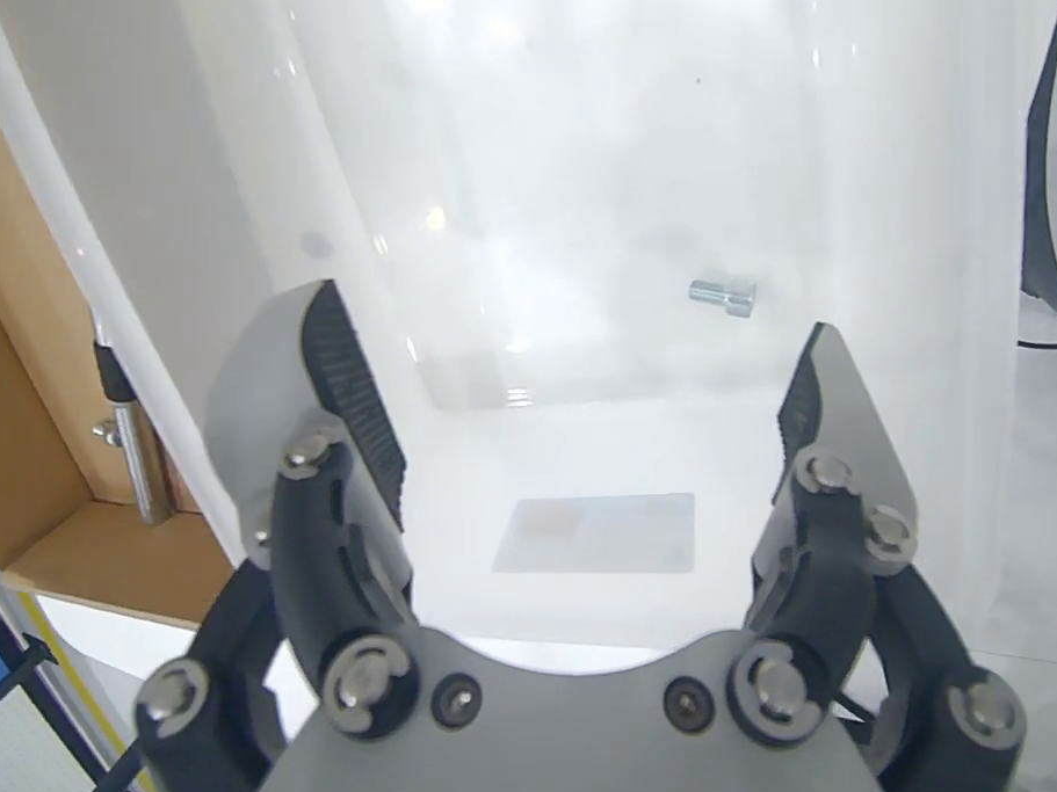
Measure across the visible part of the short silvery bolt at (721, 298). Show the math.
True size ≈ 2.1 cm
Edge pixels: (689, 295), (753, 301)
Size in the image = sqrt((753 - 689)^2 + (301 - 295)^2) = 64 px
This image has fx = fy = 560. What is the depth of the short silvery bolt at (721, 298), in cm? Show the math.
Depth = focal length * true size / size in the image = 560 * 2.1 / 64 = 18.4 cm
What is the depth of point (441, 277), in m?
0.214
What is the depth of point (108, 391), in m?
0.270
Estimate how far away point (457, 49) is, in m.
0.177
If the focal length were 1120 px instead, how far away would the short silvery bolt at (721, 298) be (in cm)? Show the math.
Depth = focal length * true size / size in the image = 1120 * 2.1 / 64 = 36.8 cm
